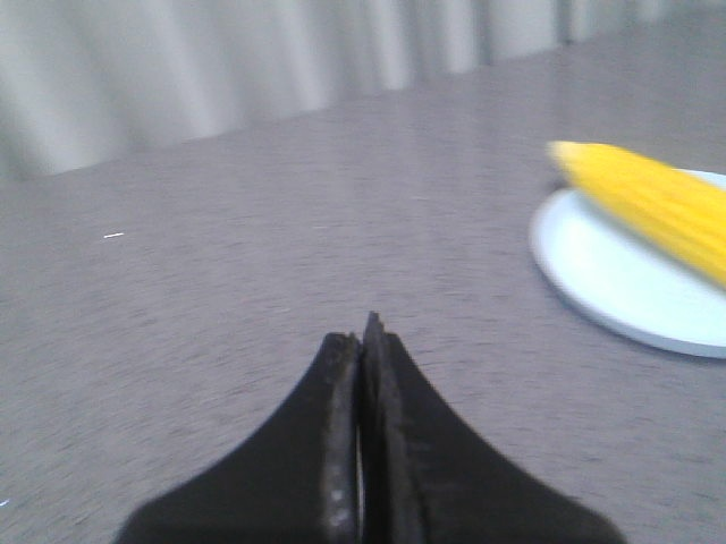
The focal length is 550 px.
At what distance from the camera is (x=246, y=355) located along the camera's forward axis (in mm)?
370

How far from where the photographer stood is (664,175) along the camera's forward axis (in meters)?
0.367

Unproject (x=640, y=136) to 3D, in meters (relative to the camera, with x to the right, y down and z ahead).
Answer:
(0.257, -0.103, 0.522)

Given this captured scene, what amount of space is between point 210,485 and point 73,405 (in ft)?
1.146

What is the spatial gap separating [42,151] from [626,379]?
0.647 m

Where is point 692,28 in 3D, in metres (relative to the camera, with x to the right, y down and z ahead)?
(0.419, -0.278, 0.714)

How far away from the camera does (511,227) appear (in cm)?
43.9

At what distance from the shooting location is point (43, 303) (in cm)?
45.8

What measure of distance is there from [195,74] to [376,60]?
0.218 metres

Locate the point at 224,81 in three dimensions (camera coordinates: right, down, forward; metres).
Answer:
(-0.166, -0.196, 0.661)

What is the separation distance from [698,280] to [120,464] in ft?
1.197

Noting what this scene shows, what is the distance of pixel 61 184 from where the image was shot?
0.643 m

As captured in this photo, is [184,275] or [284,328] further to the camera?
[184,275]

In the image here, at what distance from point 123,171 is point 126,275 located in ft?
0.727

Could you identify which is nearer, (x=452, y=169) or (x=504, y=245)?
(x=504, y=245)

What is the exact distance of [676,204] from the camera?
1.149ft

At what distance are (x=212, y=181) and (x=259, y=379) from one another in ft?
0.975

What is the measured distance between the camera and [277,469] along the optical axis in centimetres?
6.8

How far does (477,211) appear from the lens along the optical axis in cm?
46.5

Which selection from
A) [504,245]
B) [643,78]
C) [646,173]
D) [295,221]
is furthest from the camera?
[643,78]

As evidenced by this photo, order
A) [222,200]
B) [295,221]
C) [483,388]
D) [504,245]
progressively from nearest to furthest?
1. [483,388]
2. [504,245]
3. [295,221]
4. [222,200]

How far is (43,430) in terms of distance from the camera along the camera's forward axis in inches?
13.65
